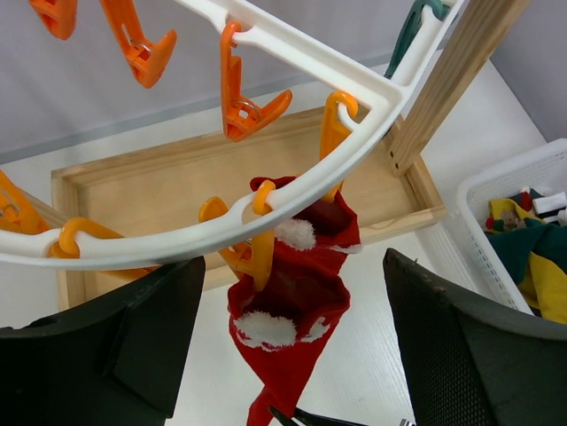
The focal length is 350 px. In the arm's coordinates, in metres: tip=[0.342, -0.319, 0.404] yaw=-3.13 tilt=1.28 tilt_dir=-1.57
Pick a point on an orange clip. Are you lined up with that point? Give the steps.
Orange clip: pixel (259, 254)
Where the gripper would land if lowered vertically: (290, 258)
Offset right in the image ≈ -0.013 m
Offset up in the image ≈ -0.002 m
Image right, in the arm's axes = (cos(yaw), sin(yaw)) = (cos(-3.13), sin(-3.13)) = (-1.000, -0.012)
Image up, in the arm's axes = (-sin(yaw), cos(yaw)) = (0.012, -1.000)
Move = offset right × image right + offset up × image up = -0.013 × (-1.000, -0.012) + (-0.002) × (0.012, -1.000) = (0.013, 0.002) m
New position = tip + move = (0.342, -0.319) + (0.013, 0.002) = (0.355, -0.317) m
Length of the move = √(0.013² + 0.002²) = 0.013 m
Lined up (within 0.02 m)? 0.013 < 0.02, so yes
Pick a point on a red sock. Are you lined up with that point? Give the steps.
Red sock: pixel (296, 293)
Where the gripper would land if lowered vertically: (290, 258)
Offset right in the image ≈ 0.004 m
Offset up in the image ≈ -0.009 m
Image right, in the arm's axes = (cos(yaw), sin(yaw)) = (cos(-3.13), sin(-3.13)) = (-1.000, -0.012)
Image up, in the arm's axes = (-sin(yaw), cos(yaw)) = (0.012, -1.000)
Move = offset right × image right + offset up × image up = 0.004 × (-1.000, -0.012) + (-0.009) × (0.012, -1.000) = (-0.004, 0.009) m
New position = tip + move = (0.342, -0.319) + (-0.004, 0.009) = (0.338, -0.310) m
Length of the move = √((-0.004)² + 0.009²) = 0.010 m
Lined up (within 0.02 m)? 0.010 < 0.02, so yes
